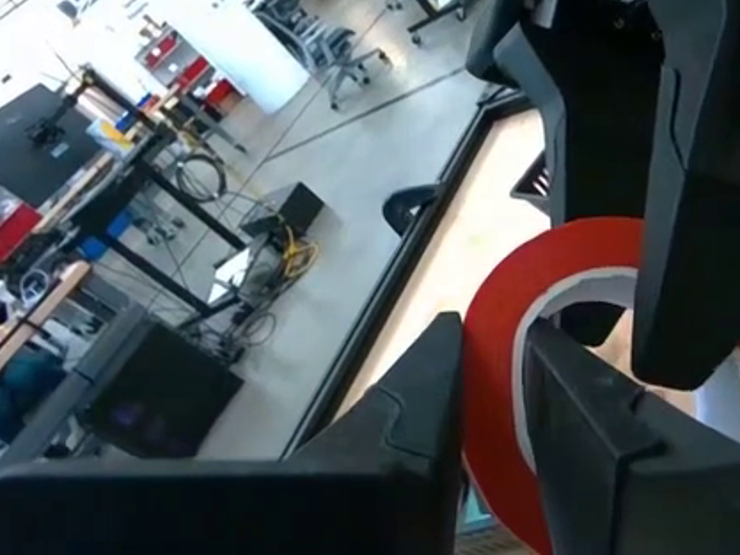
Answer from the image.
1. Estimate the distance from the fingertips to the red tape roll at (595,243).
The separation between the fingertips and the red tape roll at (595,243) measures 2.7 cm.
